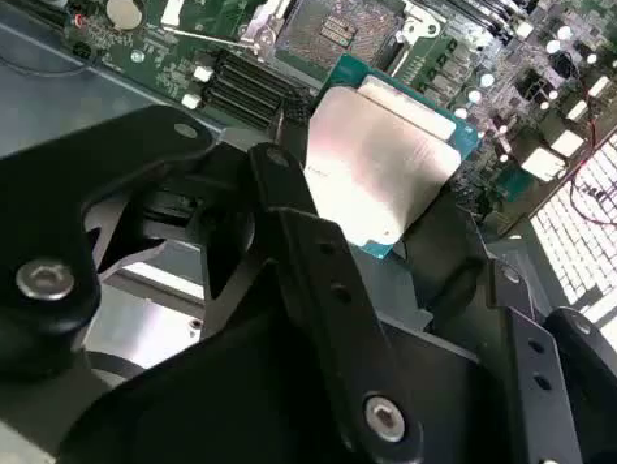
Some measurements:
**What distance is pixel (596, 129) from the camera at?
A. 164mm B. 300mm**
B.

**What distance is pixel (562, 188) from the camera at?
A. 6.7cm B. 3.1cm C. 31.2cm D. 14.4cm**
C.

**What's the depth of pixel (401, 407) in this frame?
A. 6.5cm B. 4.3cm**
A.

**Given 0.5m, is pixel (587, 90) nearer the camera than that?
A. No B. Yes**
B.

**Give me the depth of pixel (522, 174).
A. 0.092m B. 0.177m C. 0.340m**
C.

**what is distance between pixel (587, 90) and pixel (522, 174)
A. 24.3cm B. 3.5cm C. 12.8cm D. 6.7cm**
D.

